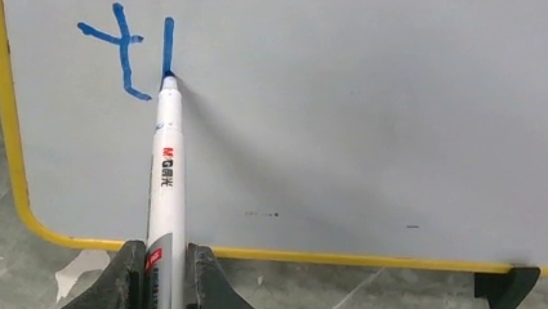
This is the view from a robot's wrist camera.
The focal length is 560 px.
nearer the camera, the point at (212,130) or the silver marker seen at (165,195): the silver marker seen at (165,195)
camera depth of the board seen at (410,77): 8.2 inches
Distance (the point at (190,120), the point at (473,75)): 4.0 inches
depth reading for the short blue stroke seen at (165,44): 7.3 inches
nearer to lens (the point at (424,308) / the point at (94,57)): the point at (94,57)
depth to the point at (190,120): 8.2 inches
